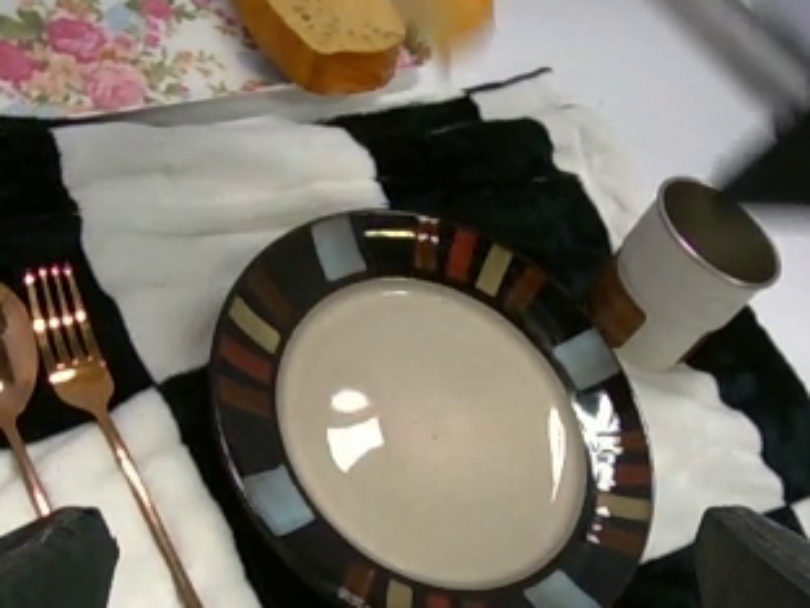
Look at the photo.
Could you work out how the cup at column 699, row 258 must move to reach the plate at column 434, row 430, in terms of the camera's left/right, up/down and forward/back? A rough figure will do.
5 inches to the left, then 3 inches down, then 1 inch back
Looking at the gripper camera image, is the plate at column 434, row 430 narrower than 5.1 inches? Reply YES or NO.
NO
